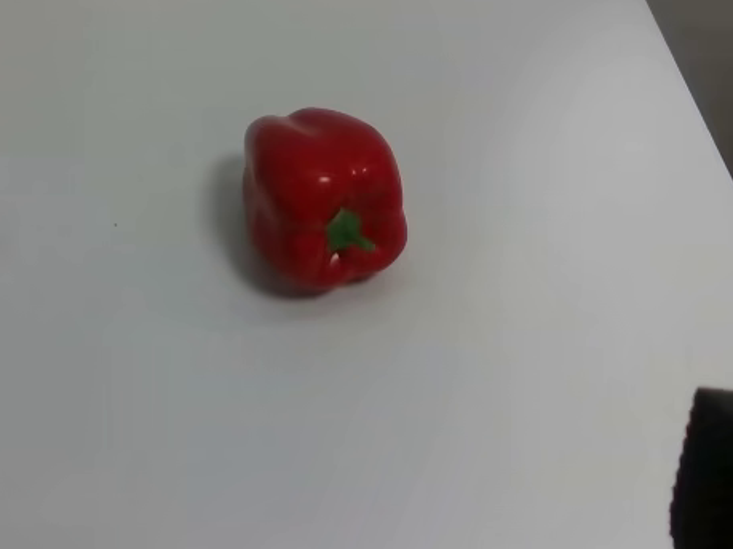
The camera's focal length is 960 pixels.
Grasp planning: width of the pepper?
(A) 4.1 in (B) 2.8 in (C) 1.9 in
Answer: (B) 2.8 in
